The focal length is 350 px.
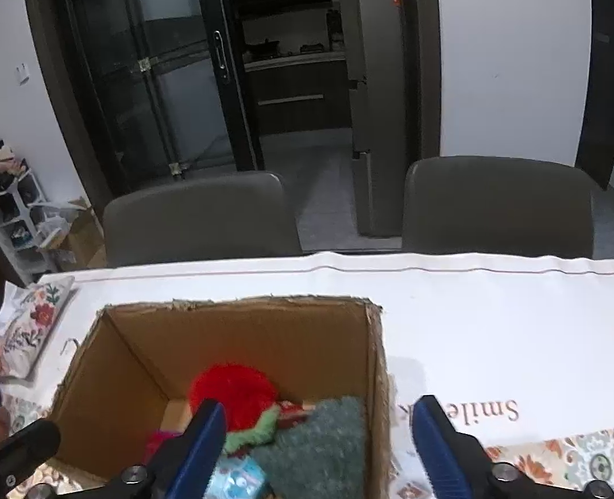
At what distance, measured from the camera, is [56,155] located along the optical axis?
1.360m

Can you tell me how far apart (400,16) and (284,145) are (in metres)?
2.093

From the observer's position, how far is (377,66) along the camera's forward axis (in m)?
1.279

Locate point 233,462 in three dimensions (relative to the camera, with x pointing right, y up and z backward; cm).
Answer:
(-6.5, -17.9, -25.8)

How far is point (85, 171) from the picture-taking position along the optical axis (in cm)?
143.1

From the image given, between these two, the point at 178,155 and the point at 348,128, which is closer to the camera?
the point at 178,155

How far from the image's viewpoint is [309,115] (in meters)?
3.075

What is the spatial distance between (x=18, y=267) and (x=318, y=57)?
270.5 cm

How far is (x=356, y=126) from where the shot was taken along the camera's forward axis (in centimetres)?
146.1

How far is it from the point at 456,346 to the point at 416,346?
49 mm

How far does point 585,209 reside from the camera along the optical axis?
49.3cm

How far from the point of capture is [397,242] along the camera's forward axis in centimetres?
173.5

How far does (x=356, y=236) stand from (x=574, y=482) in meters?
1.660

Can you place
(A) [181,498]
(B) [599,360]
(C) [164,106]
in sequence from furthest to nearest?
(C) [164,106], (B) [599,360], (A) [181,498]

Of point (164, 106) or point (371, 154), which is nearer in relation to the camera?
point (164, 106)

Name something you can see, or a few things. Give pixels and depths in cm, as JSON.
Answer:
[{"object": "counter", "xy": [513, 327], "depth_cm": 37.4}]

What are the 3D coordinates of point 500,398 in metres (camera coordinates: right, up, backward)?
(0.202, -0.147, -0.304)

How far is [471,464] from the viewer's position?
0.070 meters
